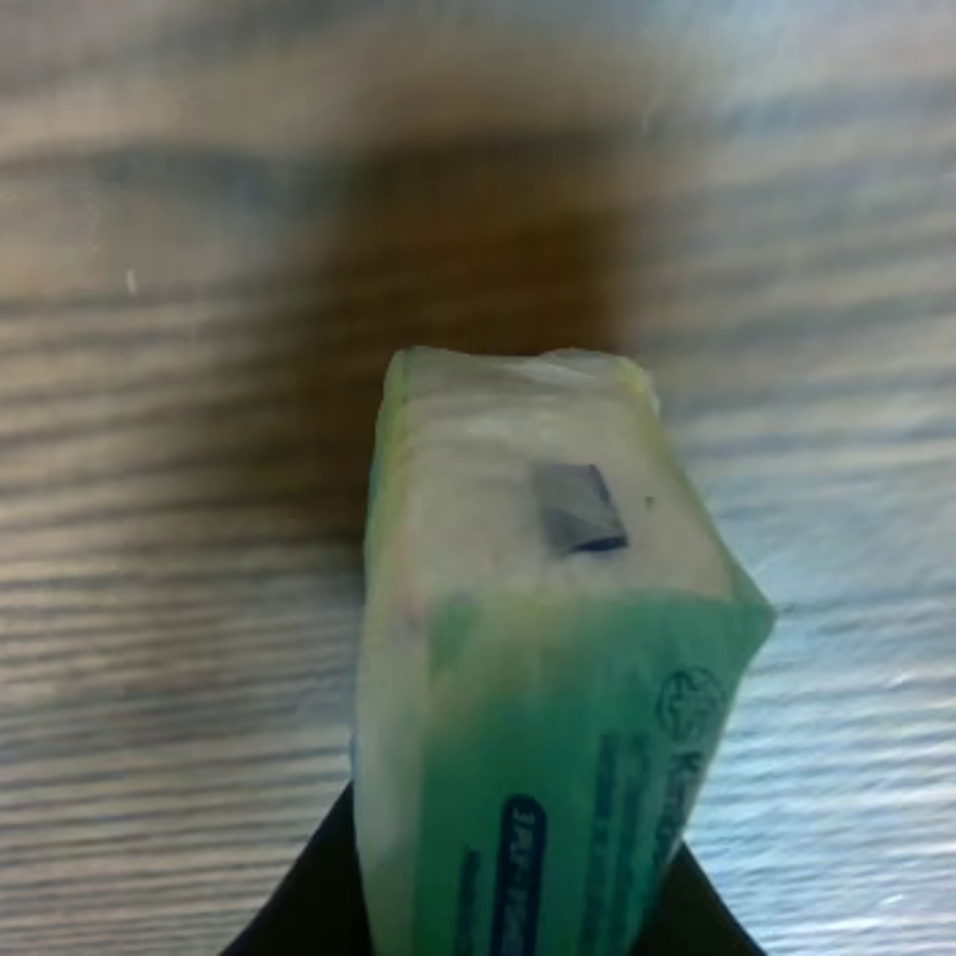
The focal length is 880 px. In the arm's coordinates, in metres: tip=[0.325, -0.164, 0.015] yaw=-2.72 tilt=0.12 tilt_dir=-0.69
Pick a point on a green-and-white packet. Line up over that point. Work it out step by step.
Green-and-white packet: pixel (538, 649)
Spot straight below the gripper: (475, 686)
Error right in the image ≈ 0.007 m
Error up in the image ≈ 0.034 m
Image right, in the arm's axes = (cos(yaw), sin(yaw)) = (cos(-2.72), sin(-2.72)) = (-0.912, -0.409)
Image up, in the arm's axes = (-sin(yaw), cos(yaw)) = (0.409, -0.912)
Move = error right × image right + error up × image up = 0.007 × (-0.912, -0.409) + 0.034 × (0.409, -0.912) = (0.008, -0.034) m
Goal = tip + move = (0.325, -0.164) + (0.008, -0.034) = (0.333, -0.198) m
Length of the move = √(0.008² + (-0.034)²) = 0.035 m
Lined up to begin with (within 0.02 m)? 0.035 ≥ 0.02, so no
